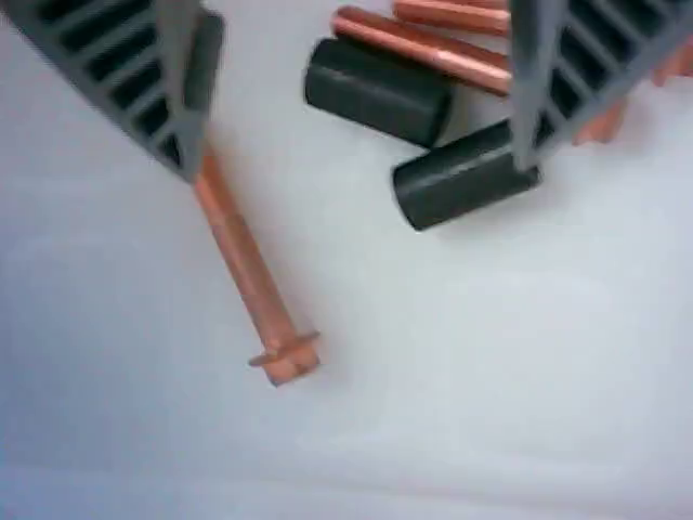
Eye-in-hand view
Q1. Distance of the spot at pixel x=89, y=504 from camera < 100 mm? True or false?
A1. False

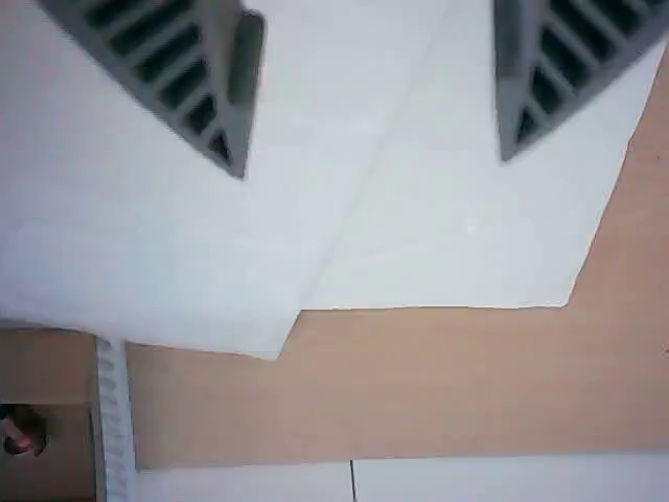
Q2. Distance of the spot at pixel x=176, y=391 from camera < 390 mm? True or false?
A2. True

